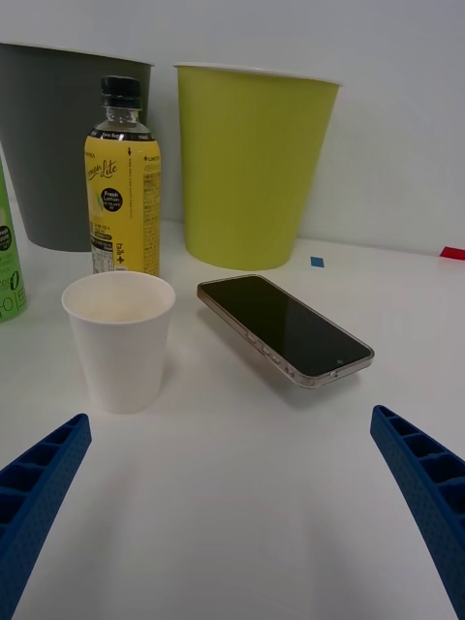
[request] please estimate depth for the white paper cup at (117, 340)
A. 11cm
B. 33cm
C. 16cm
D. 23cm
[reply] D
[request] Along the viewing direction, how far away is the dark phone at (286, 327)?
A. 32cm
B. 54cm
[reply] A
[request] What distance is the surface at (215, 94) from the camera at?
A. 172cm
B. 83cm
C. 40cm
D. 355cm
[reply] C
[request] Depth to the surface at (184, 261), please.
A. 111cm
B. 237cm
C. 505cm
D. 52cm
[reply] D
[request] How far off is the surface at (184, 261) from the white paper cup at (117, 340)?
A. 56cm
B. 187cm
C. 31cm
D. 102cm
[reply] C
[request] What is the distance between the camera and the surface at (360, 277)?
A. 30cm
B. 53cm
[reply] B
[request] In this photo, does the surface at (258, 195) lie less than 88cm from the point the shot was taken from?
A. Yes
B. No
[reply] A
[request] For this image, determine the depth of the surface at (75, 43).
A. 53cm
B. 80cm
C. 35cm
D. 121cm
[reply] A
